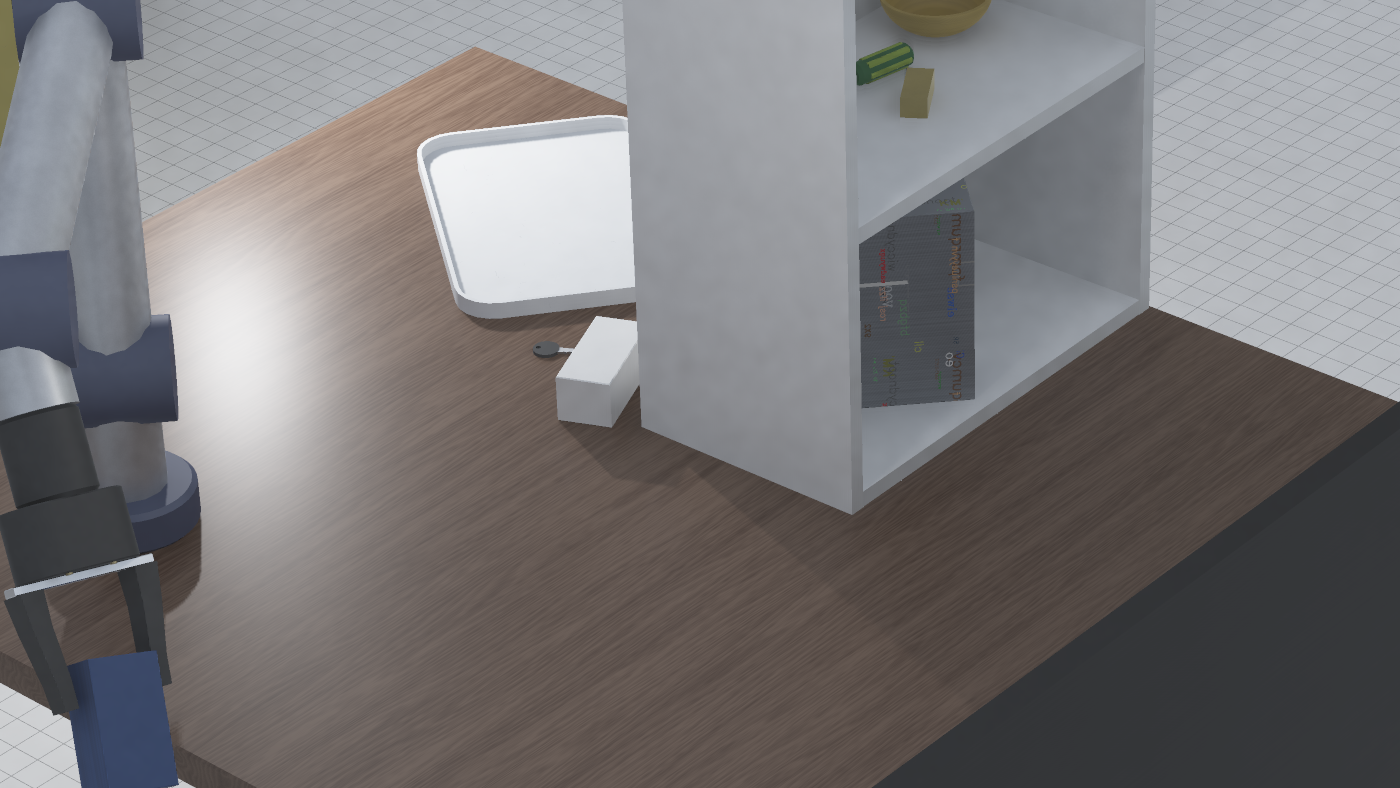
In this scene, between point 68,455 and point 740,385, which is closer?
point 68,455

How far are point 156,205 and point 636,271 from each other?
1858 mm

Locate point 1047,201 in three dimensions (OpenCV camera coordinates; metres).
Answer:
(0.280, -0.155, 3.725)

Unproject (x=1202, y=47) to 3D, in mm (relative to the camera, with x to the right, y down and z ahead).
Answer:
(600, -414, 5531)

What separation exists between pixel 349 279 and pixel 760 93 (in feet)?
1.90

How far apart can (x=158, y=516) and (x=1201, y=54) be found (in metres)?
2.35

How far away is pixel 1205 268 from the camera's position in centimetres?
508.1

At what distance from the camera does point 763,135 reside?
3.36 meters

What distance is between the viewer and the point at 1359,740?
10.592 ft

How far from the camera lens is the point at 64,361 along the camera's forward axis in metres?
3.10

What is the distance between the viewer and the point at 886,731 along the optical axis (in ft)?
10.61

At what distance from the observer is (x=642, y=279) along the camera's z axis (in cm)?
351.6

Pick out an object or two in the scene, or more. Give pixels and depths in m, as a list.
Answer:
- bowl (935,15): 3.635 m
- box (920,305): 3.534 m

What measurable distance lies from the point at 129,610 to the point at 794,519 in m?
0.57

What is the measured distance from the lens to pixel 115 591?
3417 millimetres

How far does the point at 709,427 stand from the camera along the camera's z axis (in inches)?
139.28

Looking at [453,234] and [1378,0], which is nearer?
[453,234]
